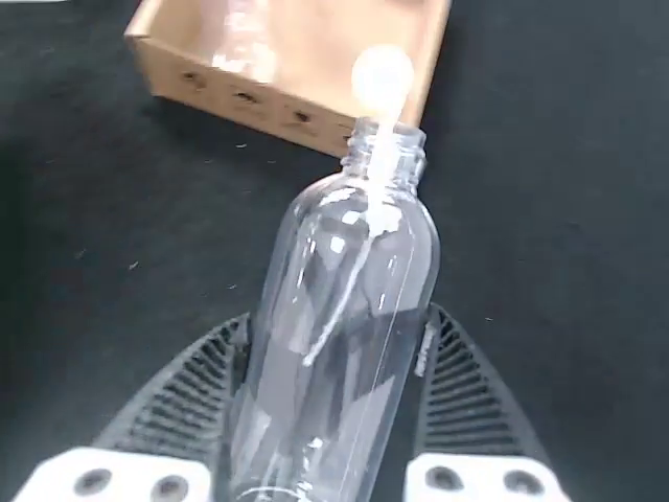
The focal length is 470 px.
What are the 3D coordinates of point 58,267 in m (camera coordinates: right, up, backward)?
(-0.144, -0.012, -0.253)

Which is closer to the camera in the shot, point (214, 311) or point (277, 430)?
point (277, 430)

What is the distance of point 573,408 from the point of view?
0.880 feet

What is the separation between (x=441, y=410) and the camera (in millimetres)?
105

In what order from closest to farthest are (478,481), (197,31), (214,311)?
(478,481)
(214,311)
(197,31)

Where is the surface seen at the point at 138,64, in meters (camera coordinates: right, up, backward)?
(-0.115, 0.109, -0.288)

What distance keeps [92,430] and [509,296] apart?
0.236 m

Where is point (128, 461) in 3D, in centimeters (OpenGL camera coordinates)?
(-3.7, -4.0, -8.9)

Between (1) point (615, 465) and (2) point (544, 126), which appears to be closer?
(1) point (615, 465)

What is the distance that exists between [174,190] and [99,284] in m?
0.064

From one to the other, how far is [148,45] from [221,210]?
96mm

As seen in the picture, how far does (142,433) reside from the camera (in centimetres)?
9.8

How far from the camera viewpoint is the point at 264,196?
277 mm

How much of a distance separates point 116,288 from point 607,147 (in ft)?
1.036

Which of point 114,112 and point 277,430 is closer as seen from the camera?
point 277,430

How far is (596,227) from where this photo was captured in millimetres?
298

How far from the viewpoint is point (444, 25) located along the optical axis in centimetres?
32.4

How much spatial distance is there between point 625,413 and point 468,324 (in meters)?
0.103

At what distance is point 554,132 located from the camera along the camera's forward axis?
312mm

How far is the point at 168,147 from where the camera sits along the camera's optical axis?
27.7 cm

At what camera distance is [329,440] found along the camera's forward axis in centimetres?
13.7

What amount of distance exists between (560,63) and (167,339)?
31.0 cm

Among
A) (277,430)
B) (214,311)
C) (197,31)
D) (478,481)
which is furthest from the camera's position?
(197,31)
